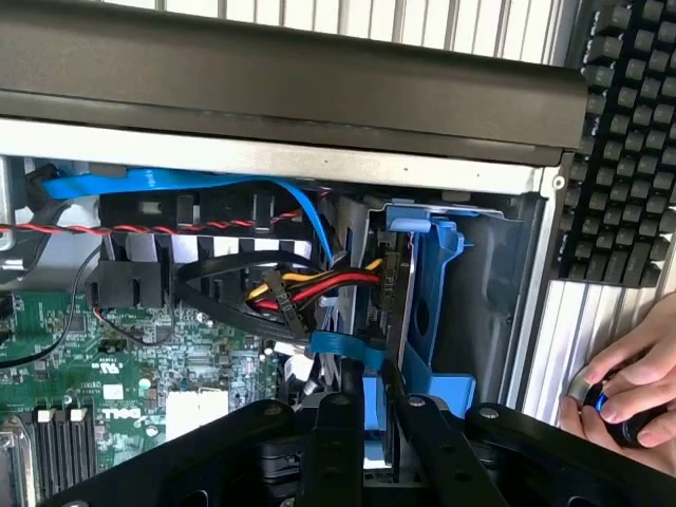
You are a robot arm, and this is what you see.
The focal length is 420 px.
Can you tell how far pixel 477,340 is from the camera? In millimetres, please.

That's 209 mm.

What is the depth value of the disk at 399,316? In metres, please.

0.178 m, roughly.

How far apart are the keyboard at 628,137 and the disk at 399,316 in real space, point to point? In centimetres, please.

That's roughly 25.2 cm.

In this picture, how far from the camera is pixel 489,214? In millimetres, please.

Its depth is about 182 mm.

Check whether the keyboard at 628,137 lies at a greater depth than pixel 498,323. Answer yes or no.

yes

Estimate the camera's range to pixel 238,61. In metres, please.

0.128 m or so.

